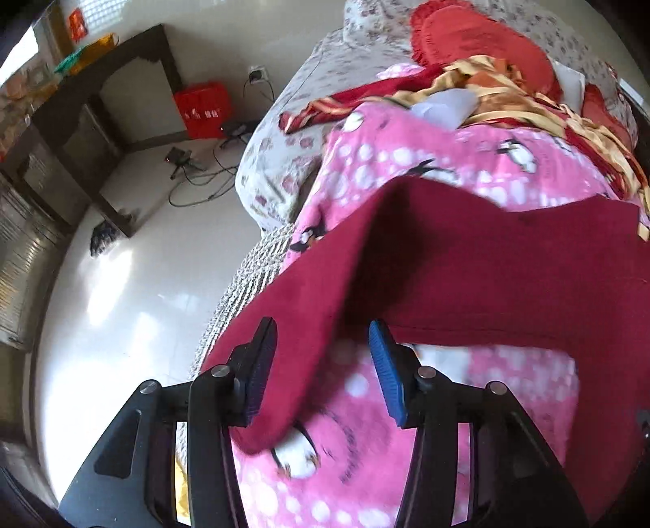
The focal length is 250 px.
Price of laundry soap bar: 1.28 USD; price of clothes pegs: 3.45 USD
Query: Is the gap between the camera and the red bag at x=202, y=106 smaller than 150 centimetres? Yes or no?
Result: yes
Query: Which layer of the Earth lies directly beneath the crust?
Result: The mantle
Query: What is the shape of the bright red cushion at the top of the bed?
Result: Round
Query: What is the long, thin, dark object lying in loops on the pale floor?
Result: A cable
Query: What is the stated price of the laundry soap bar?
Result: The laundry soap bar is priced at 1.28 USD.
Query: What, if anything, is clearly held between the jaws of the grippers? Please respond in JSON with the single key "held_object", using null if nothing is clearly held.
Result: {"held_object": null}
